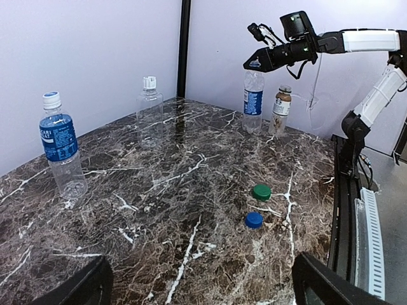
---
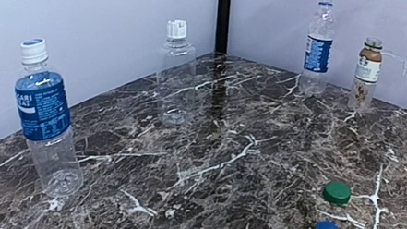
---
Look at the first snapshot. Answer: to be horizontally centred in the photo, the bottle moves right.
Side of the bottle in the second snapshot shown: left.
